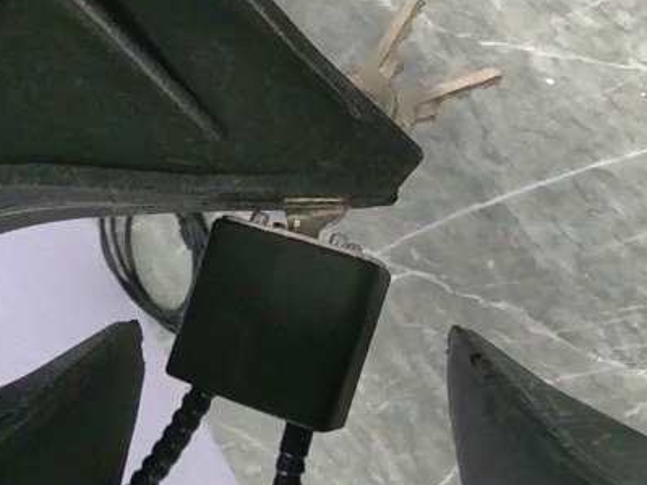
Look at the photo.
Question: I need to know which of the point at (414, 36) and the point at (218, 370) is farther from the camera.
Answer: point at (414, 36)

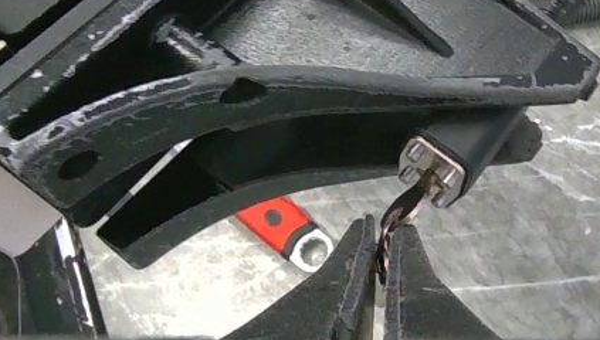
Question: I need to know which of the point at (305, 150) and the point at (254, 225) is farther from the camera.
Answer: point at (254, 225)

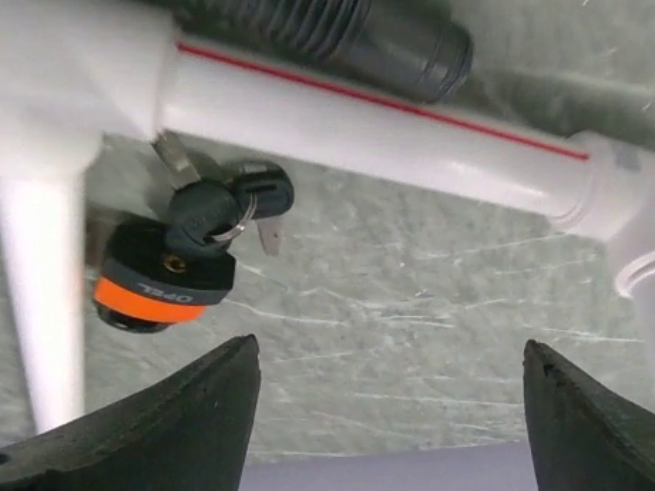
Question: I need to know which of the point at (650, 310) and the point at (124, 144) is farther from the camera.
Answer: point at (124, 144)

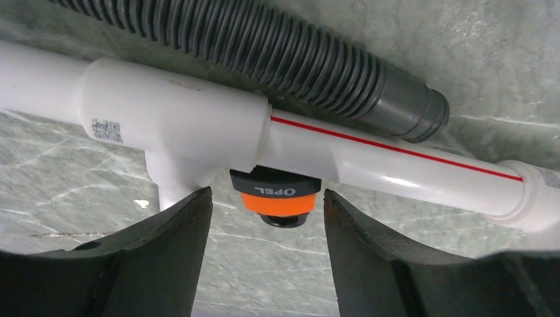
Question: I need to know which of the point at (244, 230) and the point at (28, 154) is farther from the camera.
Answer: point at (244, 230)

